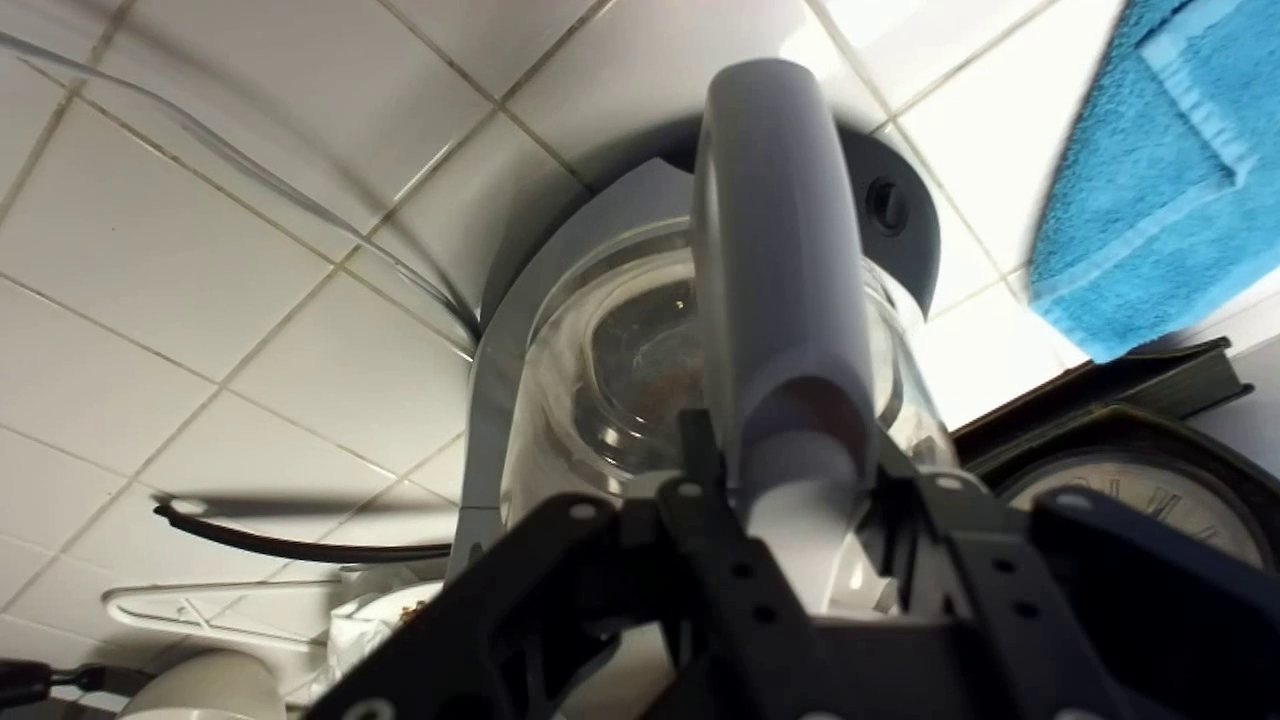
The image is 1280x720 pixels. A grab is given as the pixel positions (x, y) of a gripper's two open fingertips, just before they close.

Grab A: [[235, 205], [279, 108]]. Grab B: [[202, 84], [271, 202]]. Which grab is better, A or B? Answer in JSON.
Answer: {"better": "A", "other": "slips"}

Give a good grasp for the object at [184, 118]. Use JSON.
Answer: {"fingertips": [[233, 182], [268, 128]]}

